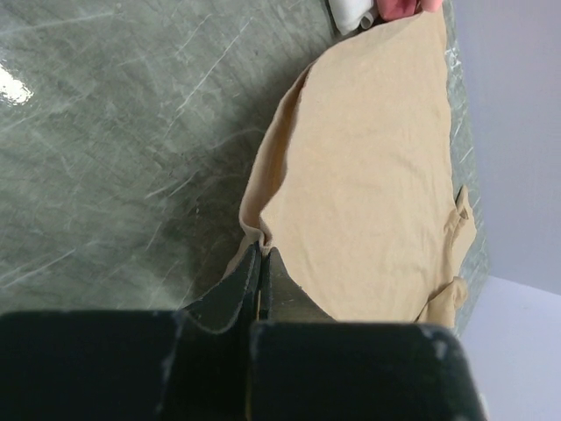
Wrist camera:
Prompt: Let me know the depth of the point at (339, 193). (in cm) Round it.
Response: Its depth is about 35 centimetres.

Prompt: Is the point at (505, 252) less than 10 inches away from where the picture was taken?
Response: no

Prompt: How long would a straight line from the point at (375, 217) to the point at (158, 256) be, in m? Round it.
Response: About 0.27 metres.

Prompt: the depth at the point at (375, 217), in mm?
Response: Somewhere near 410 millimetres.

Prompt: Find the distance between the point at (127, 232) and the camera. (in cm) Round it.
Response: Somewhere near 21 centimetres.

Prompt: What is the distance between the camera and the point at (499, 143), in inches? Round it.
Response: It's 23 inches away.

